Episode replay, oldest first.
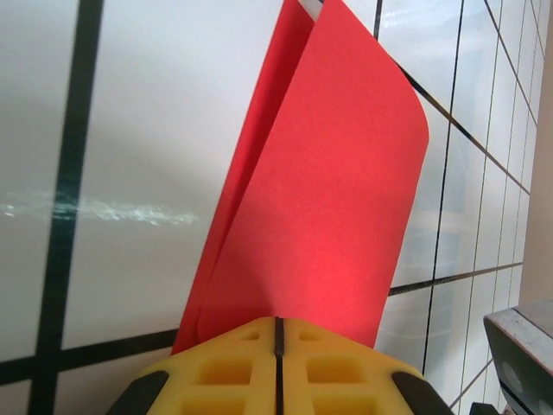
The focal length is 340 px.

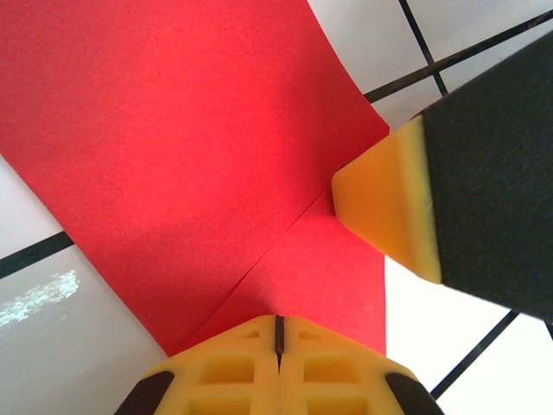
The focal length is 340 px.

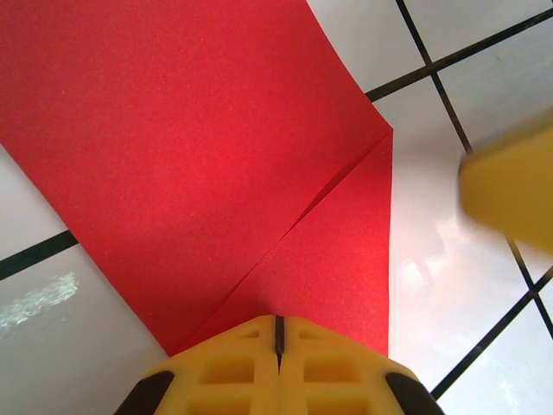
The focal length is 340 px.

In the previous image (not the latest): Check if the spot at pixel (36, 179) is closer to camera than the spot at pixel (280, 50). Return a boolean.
True
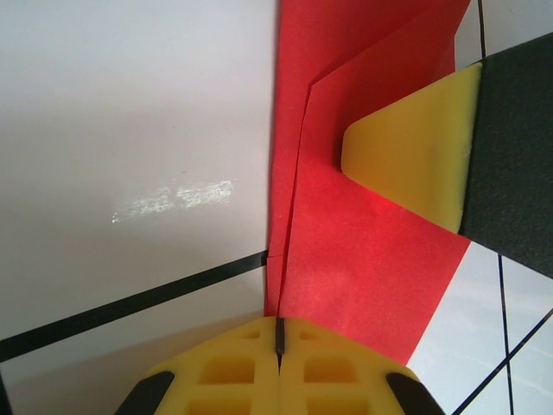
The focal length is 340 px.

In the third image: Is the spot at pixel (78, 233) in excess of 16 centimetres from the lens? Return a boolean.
False
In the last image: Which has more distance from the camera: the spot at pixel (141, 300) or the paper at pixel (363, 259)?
The paper at pixel (363, 259)
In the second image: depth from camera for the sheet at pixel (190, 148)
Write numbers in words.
Nine centimetres
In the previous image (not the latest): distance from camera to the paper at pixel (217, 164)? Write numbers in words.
Ten centimetres
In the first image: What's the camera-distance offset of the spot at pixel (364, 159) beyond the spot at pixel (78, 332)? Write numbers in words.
Seven centimetres
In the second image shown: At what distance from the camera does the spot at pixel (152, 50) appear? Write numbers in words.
Nine centimetres
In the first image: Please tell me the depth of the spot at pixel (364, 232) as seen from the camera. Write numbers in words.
Thirteen centimetres
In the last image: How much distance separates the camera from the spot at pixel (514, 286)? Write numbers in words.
Nineteen centimetres
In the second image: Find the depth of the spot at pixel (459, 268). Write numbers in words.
Seven centimetres
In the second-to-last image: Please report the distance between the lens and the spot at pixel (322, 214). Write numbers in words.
Eleven centimetres
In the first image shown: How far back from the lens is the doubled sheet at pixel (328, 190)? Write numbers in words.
Eleven centimetres
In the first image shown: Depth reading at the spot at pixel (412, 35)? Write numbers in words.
Sixteen centimetres
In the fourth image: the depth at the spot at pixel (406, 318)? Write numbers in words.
Thirteen centimetres
